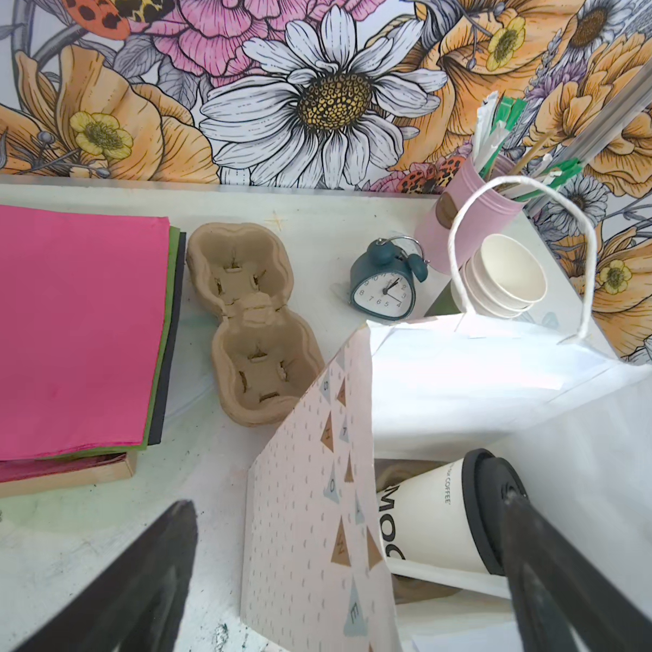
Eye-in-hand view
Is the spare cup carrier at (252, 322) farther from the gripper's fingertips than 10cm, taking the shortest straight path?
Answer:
yep
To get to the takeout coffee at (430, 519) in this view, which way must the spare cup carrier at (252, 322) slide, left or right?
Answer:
right
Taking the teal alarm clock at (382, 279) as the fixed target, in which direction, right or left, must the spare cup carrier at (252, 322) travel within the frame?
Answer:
right
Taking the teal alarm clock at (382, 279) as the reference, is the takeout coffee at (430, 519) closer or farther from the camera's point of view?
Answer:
closer
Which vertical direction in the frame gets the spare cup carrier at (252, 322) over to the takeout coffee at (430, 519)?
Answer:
down
